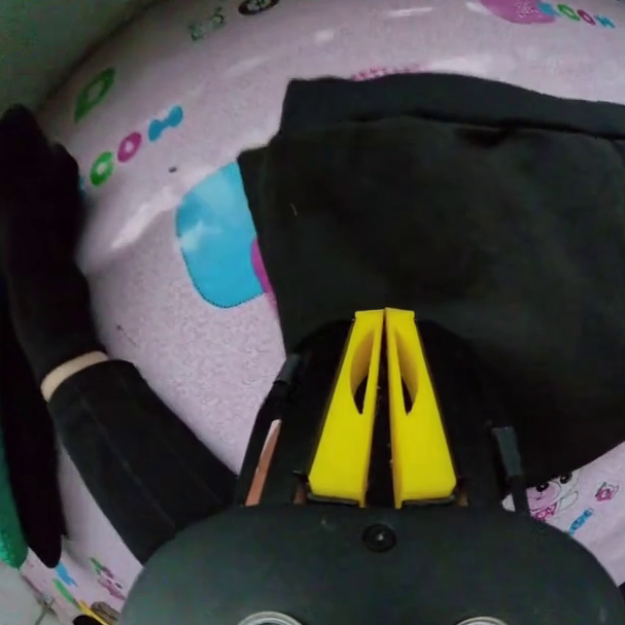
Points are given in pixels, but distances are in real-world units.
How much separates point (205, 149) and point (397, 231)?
0.738ft

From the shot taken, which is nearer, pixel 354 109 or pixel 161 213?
pixel 354 109

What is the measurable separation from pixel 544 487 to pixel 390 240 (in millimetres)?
301

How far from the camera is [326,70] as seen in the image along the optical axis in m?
0.248

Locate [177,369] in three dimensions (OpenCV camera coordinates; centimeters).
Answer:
(-13.9, 5.6, 28.0)

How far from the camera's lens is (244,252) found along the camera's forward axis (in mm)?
263

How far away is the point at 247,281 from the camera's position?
0.862 feet

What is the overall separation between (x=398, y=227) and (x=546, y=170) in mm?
128

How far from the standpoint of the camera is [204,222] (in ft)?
0.891

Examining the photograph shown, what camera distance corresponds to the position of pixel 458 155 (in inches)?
6.80

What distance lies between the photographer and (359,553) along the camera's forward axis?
0.138 ft

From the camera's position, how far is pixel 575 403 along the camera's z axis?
15.4 centimetres

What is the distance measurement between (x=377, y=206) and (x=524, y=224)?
0.109 m

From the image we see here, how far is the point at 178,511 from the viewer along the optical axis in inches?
7.63

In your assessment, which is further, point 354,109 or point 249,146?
point 249,146

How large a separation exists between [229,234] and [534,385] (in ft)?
0.942

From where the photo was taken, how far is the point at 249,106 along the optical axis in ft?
0.864

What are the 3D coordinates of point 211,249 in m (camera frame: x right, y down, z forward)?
(-0.098, -0.059, 0.270)

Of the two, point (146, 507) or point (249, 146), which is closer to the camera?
point (146, 507)

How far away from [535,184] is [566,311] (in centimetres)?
9.8

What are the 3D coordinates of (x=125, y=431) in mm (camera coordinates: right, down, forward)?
(-166, 99, 214)
